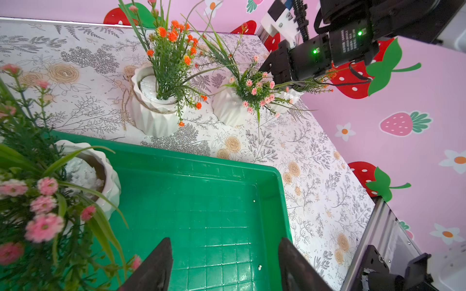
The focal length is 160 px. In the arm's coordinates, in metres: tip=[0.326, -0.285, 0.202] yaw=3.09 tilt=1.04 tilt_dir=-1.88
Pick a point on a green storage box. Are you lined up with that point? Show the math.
Green storage box: pixel (212, 203)
Spot straight below the gripper: (177, 247)
Offset right in the picture ~ 0.052 m
Offset up in the picture ~ 0.064 m
Picture right, in the arm's axes = (cos(yaw), sin(yaw)) = (cos(3.09), sin(3.09)) = (-0.999, 0.052)
Picture up, in the arm's axes = (-sin(yaw), cos(yaw)) = (-0.052, -0.999)
Move = offset right * picture right + offset up * picture up = 0.052 * (-0.999, 0.052) + 0.064 * (-0.052, -0.999) = (-0.055, -0.061) m
Target = tip + move = (0.326, -0.285) + (-0.055, -0.061) = (0.271, -0.346) m
Distance to move = sqrt((-0.055)**2 + (-0.061)**2) = 0.082 m
Lined up (within 0.02 m)? 0.082 >= 0.02, so no
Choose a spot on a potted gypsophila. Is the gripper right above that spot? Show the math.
Potted gypsophila: pixel (52, 220)
Spot straight below the gripper: (177, 247)
Offset right in the picture ~ -0.111 m
Offset up in the picture ~ 0.014 m
Picture right, in the arm's axes = (cos(yaw), sin(yaw)) = (cos(3.09), sin(3.09)) = (-0.999, 0.052)
Picture up, in the arm's axes = (-sin(yaw), cos(yaw)) = (-0.052, -0.999)
Move = offset right * picture right + offset up * picture up = -0.111 * (-0.999, 0.052) + 0.014 * (-0.052, -0.999) = (0.110, -0.020) m
Target = tip + move = (0.326, -0.285) + (0.110, -0.020) = (0.436, -0.305) m
Distance to move = sqrt(0.110**2 + (-0.020)**2) = 0.112 m
Lined up (within 0.02 m)? 0.112 >= 0.02, so no
